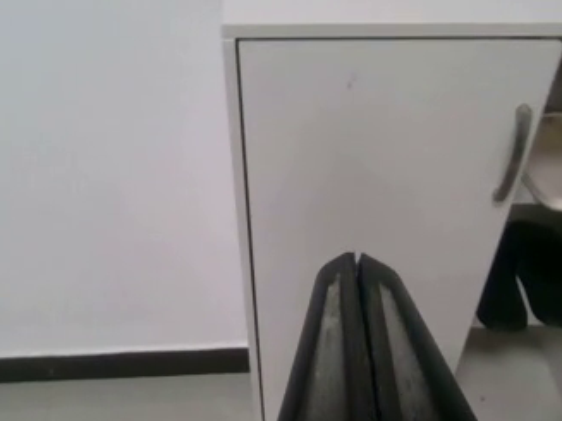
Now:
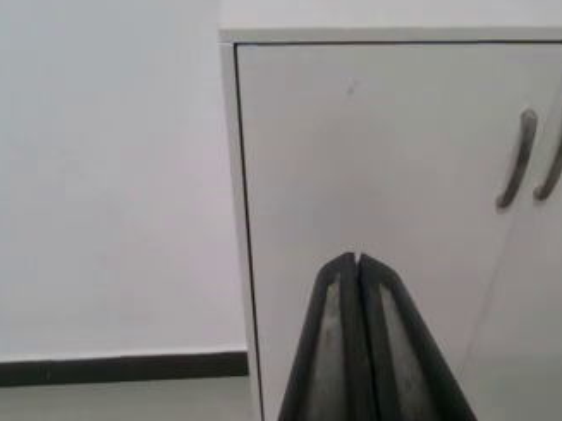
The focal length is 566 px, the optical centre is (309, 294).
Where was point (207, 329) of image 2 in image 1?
[207, 325]
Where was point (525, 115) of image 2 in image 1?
[519, 111]
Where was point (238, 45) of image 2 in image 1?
[239, 40]
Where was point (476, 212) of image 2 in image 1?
[471, 207]
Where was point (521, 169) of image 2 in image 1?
[516, 163]
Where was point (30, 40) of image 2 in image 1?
[34, 39]
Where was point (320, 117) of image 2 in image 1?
[319, 113]
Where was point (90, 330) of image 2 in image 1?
[92, 327]
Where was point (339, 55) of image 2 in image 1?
[337, 52]
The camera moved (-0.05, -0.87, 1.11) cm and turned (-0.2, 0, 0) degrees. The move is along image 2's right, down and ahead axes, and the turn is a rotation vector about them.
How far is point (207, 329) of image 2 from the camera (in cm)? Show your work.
In image 1: (207, 325)
Lens distortion: small
Corrected for the turn = (207, 325) rotated by (0.2, 0, 0) degrees = (207, 323)
Shift in y = 323 - 329 = -6 px, too small to triangulate
Depth by eye: about 102.3 cm
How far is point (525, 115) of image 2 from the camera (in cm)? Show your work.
In image 1: (519, 111)
Lens distortion: small
Corrected for the turn = (519, 111) rotated by (0.2, 0, 0) degrees = (519, 109)
Shift in x = 519 - 525 = -6 px, too small to triangulate
Depth by eye: about 44.8 cm
